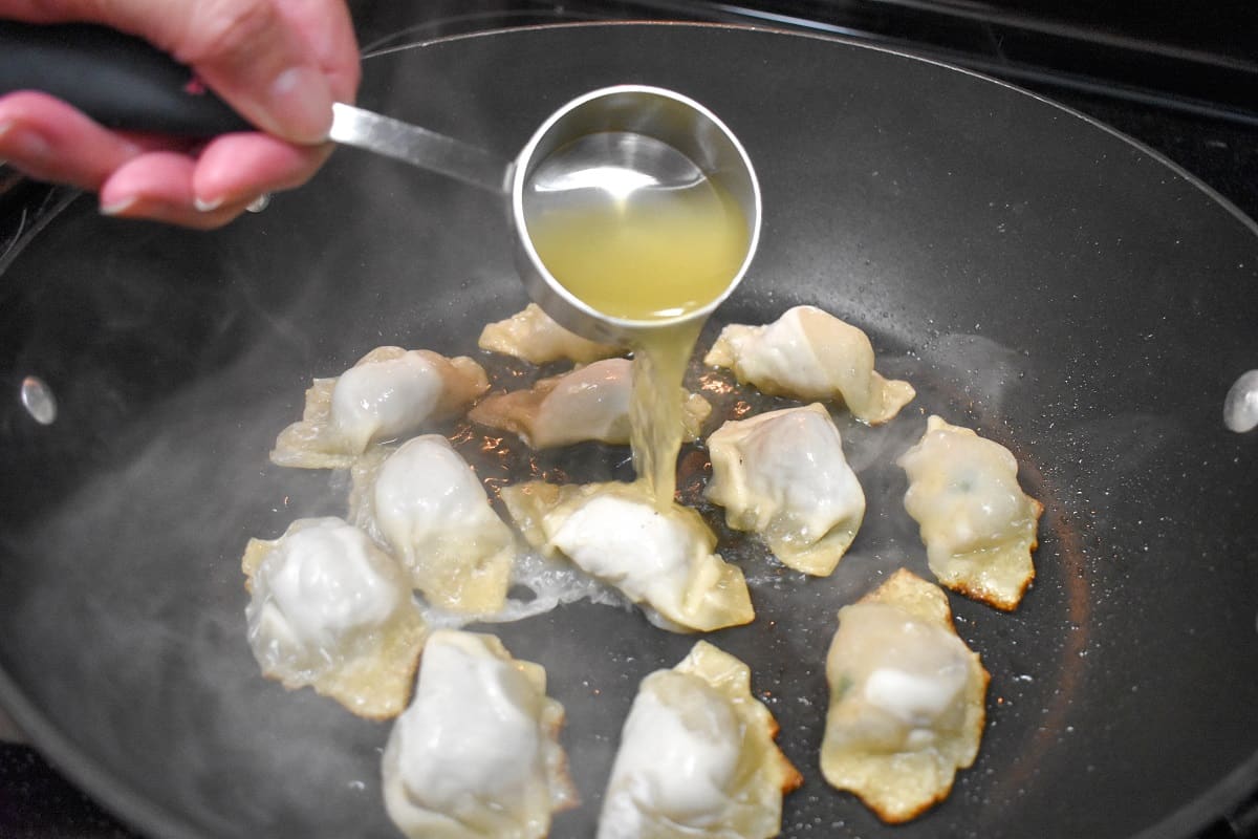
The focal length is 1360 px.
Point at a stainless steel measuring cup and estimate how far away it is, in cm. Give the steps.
Location: (633, 152)
Edges: (331, 137), (757, 194)
Size in pixels = sqrt((757 - 331)^2 + (194 - 137)^2) = 430 px
True size ≈ 10.5 cm
Depth = focal length * true size / size in pixels = 1360 * 10.5 / 430 = 33.2 cm
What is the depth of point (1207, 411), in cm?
34.9
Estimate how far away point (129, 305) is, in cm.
35.4
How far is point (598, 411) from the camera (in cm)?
36.6
